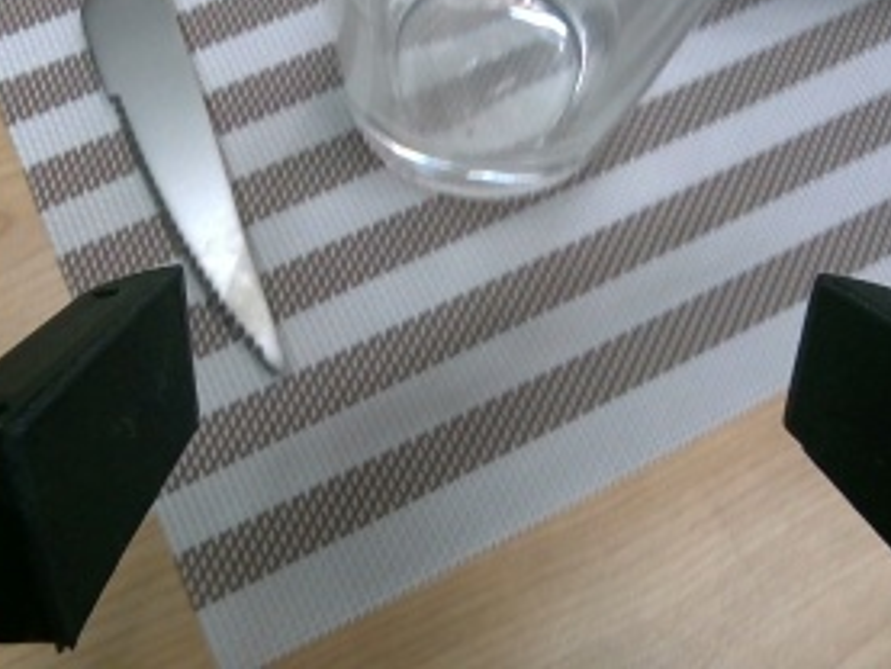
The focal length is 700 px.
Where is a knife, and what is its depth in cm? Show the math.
Position in the image: (139, 53)
Endpoints: (138, 150), (212, 126)
Size in pixels = √((212 - 138)² + (150 - 126)²) = 78 px
Actual size ≈ 1.7 cm
Depth = focal length × actual size / size in pixels = 700 × 1.7 / 78 = 15.3 cm
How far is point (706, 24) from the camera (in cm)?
16.8
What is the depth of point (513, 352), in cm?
14.8
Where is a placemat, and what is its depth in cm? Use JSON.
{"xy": [866, 133], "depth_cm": 16.2}
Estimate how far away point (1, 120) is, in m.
0.16
